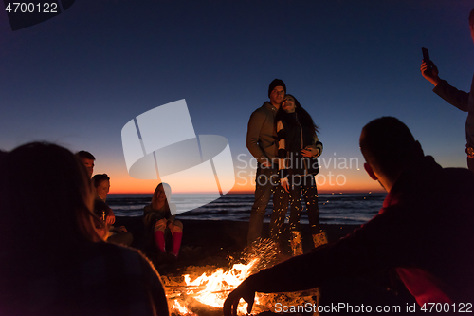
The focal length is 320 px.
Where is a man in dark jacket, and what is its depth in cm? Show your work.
Position in the image: (265, 160)
Endpoints: (256, 240), (275, 79)
Size in the image = sqrt((275 - 256)^2 + (240 - 79)^2) = 162 px
Physical size ≈ 168.0 cm
Depth = focal length * physical size / size in the image = 320 * 168.0 / 162 = 331.9 cm
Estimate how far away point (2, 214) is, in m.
1.18
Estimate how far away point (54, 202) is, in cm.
120.9
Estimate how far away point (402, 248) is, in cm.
129.3
